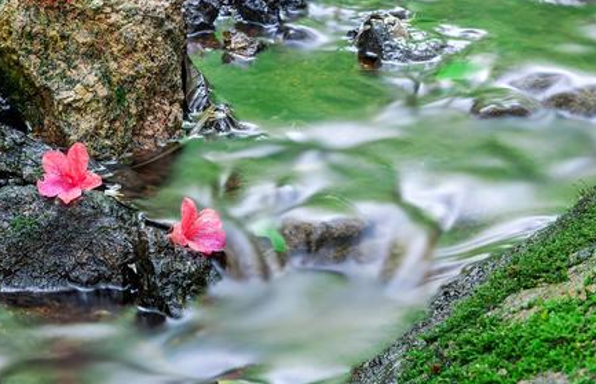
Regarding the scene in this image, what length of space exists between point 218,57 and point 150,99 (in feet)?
5.06

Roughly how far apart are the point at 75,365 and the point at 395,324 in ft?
4.93

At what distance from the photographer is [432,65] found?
7.14m

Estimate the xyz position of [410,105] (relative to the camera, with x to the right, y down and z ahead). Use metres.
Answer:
(0.82, -0.63, 6.55)

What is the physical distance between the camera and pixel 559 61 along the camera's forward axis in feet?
23.0

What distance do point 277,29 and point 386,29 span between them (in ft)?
3.30

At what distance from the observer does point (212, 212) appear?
14.9 feet

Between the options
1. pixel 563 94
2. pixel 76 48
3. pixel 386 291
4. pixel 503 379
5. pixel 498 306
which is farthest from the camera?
pixel 563 94

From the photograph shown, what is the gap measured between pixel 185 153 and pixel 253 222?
2.96 feet

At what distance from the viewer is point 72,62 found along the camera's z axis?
17.8ft

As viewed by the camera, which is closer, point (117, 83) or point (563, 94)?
point (117, 83)

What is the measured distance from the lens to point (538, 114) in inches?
251

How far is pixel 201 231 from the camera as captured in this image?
4552mm

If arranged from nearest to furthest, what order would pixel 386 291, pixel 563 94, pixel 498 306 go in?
pixel 498 306 → pixel 386 291 → pixel 563 94

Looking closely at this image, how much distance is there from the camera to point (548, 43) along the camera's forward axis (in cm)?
741

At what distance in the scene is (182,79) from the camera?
6168 mm

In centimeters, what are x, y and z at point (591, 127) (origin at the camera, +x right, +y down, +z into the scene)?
(203, -45, 629)

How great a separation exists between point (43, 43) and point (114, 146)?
2.52 ft

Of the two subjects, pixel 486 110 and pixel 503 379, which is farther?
pixel 486 110

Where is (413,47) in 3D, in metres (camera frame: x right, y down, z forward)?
(0.94, -1.18, 7.29)

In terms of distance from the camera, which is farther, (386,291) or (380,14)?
(380,14)

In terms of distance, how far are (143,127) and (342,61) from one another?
6.94ft

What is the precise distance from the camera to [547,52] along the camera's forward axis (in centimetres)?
717
